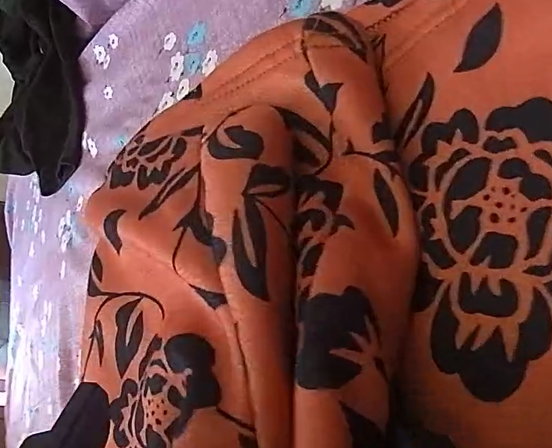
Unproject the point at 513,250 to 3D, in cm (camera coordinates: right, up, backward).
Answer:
(5.6, -0.5, -9.8)

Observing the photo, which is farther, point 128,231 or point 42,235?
point 42,235

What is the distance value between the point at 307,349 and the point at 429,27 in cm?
10.8

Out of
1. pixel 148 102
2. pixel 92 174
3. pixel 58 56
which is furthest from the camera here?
pixel 58 56

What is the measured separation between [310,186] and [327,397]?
5.9cm

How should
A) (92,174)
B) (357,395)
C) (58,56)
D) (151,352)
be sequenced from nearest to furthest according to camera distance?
(357,395)
(151,352)
(92,174)
(58,56)

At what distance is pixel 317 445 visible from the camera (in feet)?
0.283

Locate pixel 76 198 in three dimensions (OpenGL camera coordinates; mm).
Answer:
(-229, 32, -491)

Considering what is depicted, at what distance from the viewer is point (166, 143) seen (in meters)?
0.160

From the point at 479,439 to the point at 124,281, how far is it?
0.111 m

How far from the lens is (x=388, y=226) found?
0.117 m

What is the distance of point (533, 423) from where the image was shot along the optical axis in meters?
0.081

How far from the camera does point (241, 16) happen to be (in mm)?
276

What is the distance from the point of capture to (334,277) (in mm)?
108

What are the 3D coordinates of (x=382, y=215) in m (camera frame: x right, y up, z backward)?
(0.028, 0.003, -0.119)

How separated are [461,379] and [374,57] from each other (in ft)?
0.355

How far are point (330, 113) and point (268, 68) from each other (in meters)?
0.035

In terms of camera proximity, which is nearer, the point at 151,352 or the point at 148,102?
the point at 151,352

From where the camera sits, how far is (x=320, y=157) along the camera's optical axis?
0.132m

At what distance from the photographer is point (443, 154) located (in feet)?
0.399

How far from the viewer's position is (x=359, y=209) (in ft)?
0.391

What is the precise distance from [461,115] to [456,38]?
0.087ft

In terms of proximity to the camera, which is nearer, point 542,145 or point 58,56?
point 542,145
